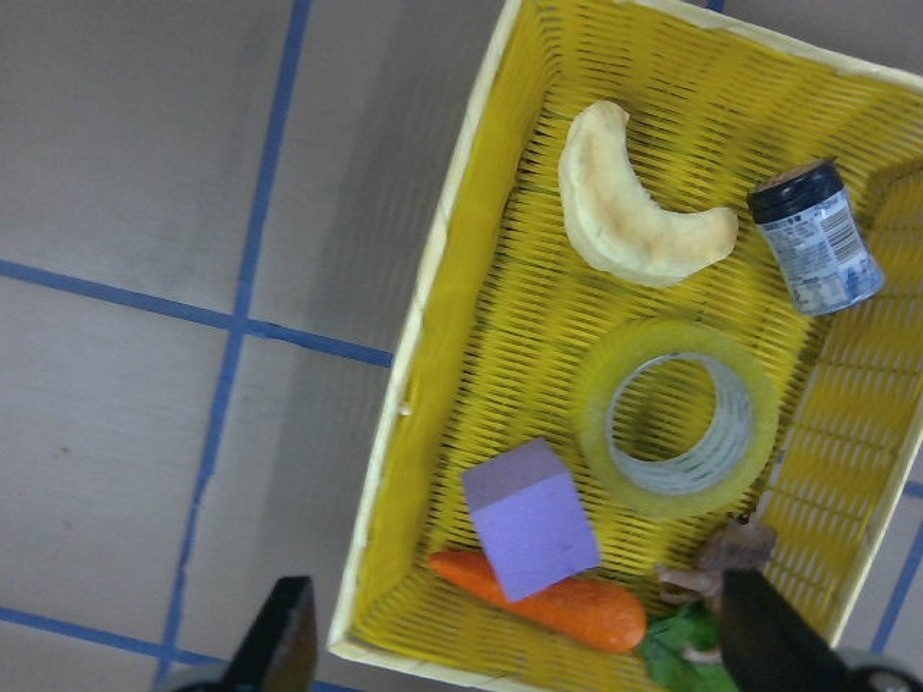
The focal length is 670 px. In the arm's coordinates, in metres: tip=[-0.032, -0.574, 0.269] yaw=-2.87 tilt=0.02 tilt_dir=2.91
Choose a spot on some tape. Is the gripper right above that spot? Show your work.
Tape: pixel (703, 479)
Spot straight below the gripper: (481, 394)
Error right in the image ≈ 0.125 m
Error up in the image ≈ -0.045 m
Image right, in the arm's axes = (cos(yaw), sin(yaw)) = (cos(-2.87), sin(-2.87)) = (-0.963, -0.268)
Image up, in the arm's axes = (-sin(yaw), cos(yaw)) = (0.268, -0.963)
Move = error right × image right + error up × image up = 0.125 × (-0.963, -0.268) + (-0.045) × (0.268, -0.963) = (-0.132, 0.010) m
New position = tip + move = (-0.032, -0.574) + (-0.132, 0.010) = (-0.164, -0.564) m
Distance to move = √((-0.132)² + 0.010²) = 0.132 m
Lined up (within 0.02 m)? 0.132 ≥ 0.02, so no
